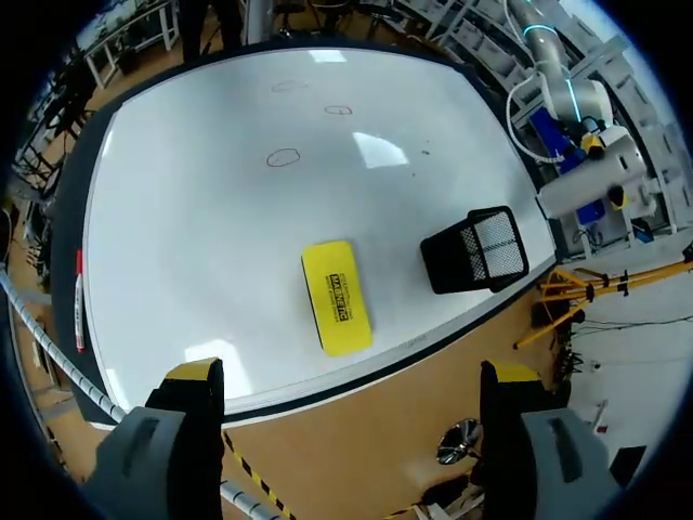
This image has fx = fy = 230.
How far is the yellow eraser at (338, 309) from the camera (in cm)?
22.2
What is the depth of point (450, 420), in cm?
105.3
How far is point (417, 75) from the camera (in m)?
0.365
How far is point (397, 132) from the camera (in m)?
0.307
